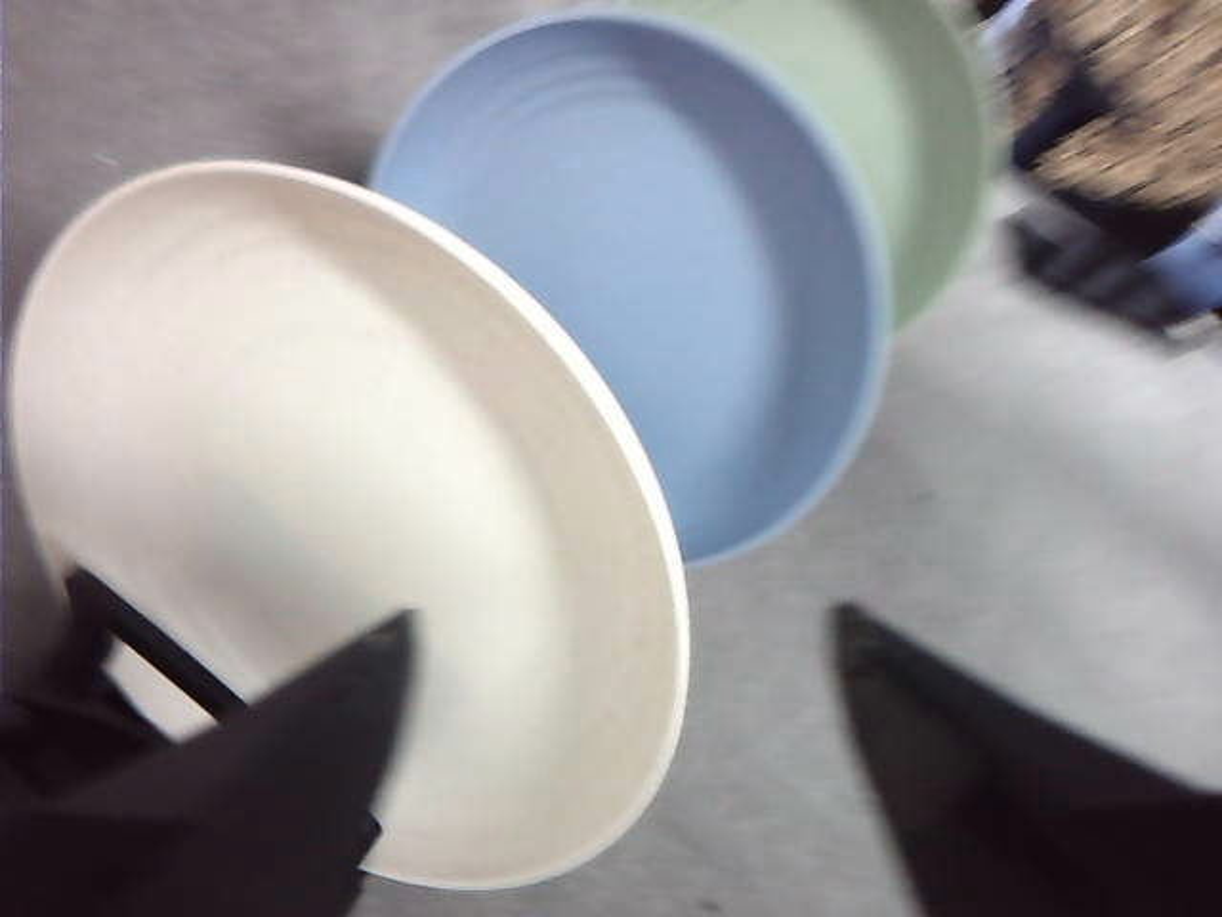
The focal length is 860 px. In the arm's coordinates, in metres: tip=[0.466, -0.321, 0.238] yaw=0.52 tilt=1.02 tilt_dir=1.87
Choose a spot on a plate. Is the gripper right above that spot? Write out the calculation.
Plate: at (298, 421)
Going straight down, the gripper lands at: (441, 877)
Gap right in the picture ≈ -0.062 m
Gap up in the picture ≈ 0.101 m
Picture right, in the arm's axes = (cos(yaw), sin(yaw)) = (cos(0.52), sin(0.52)) = (0.868, 0.497)
Picture up, in the arm's axes = (-sin(yaw), cos(yaw)) = (-0.497, 0.868)
Move = gap right × picture right + gap up × picture up = -0.062 × (0.868, 0.497) + 0.101 × (-0.497, 0.868) = (-0.104, 0.057) m
Goal = tip + move = (0.466, -0.321) + (-0.104, 0.057) = (0.362, -0.264) m
Distance to move = √((-0.104)² + 0.057²) = 0.119 m
Lined up (within 0.02 m)? 0.119 ≥ 0.02, so no
